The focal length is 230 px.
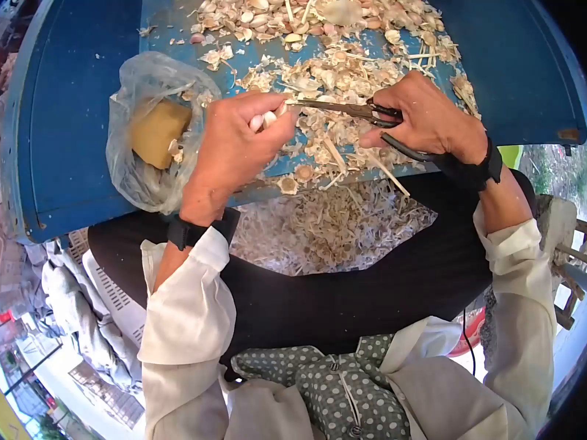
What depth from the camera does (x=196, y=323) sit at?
18.1cm

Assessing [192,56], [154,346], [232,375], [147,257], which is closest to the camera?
[154,346]

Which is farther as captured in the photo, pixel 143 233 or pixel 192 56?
pixel 192 56

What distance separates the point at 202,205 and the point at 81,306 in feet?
2.32

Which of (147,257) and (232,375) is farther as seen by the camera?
(232,375)

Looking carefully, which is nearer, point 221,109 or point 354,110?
point 221,109

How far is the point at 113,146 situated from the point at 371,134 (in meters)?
0.31

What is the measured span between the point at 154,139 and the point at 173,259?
19.5 centimetres

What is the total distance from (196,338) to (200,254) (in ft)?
0.28

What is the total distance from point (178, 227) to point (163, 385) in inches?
6.34

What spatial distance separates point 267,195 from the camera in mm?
315

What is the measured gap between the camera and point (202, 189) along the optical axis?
0.19m

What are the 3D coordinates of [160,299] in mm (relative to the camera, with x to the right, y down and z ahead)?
(-121, 75, 173)

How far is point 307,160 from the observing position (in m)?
0.30

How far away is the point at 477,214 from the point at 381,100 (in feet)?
0.65

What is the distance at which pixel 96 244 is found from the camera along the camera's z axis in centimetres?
23.5

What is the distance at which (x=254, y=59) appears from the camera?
0.28m

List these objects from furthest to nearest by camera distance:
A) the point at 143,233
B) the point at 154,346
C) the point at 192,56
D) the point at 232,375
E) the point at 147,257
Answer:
the point at 232,375 > the point at 192,56 > the point at 143,233 > the point at 147,257 > the point at 154,346

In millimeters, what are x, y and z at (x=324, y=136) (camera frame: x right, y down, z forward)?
(44, -114, 295)

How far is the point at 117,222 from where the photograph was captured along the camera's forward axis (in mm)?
244

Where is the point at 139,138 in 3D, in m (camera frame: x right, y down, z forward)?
(-0.220, -0.121, 0.256)

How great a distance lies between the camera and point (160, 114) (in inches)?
10.37

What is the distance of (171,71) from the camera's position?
216 mm
